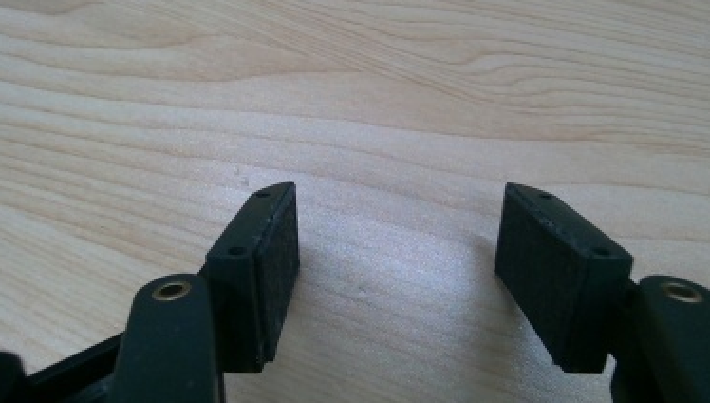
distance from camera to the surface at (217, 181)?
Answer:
about 130 mm
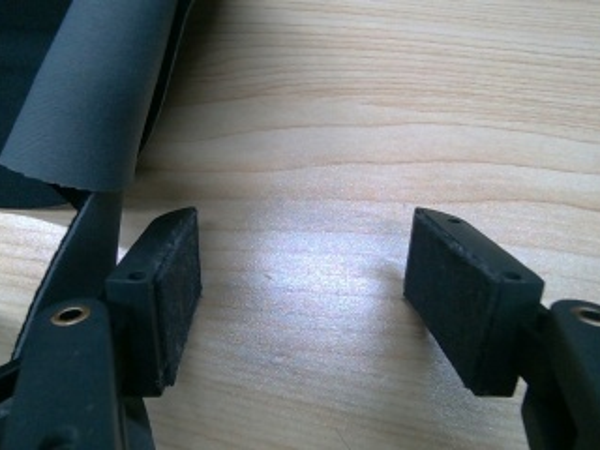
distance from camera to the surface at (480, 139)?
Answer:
about 151 mm
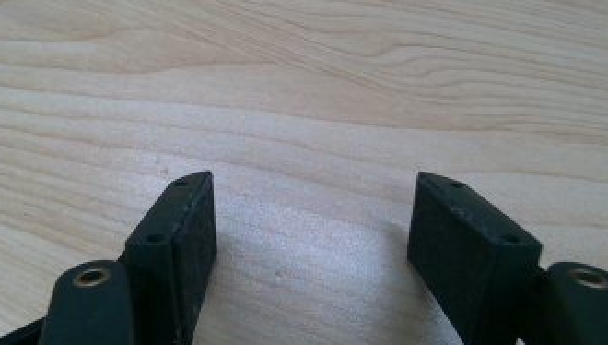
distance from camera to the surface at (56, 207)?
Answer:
about 118 mm
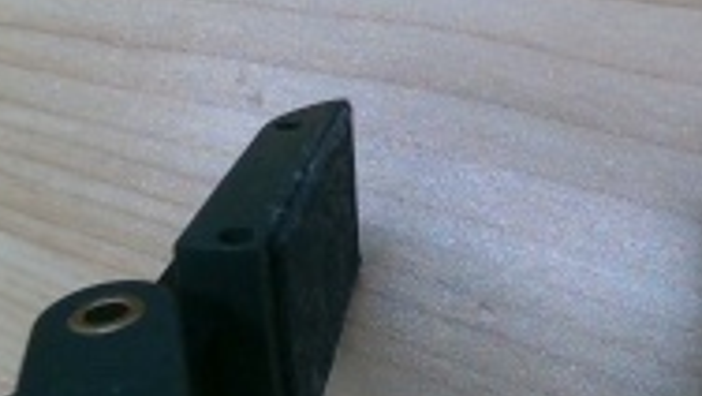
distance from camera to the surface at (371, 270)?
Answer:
about 119 mm
